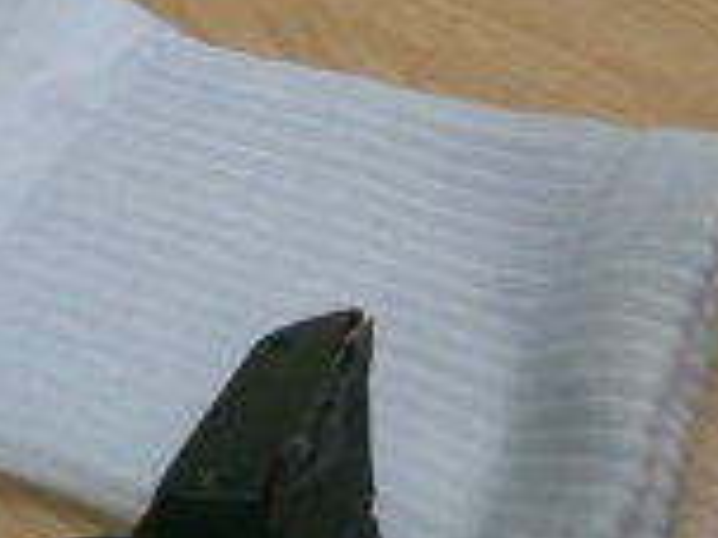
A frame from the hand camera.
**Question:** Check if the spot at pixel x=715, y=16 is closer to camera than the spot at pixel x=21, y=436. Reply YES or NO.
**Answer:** NO

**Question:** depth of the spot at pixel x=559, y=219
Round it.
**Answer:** 13 cm

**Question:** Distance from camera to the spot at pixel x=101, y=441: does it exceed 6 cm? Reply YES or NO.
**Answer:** YES

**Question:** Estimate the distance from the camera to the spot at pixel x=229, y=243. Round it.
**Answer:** 15 cm

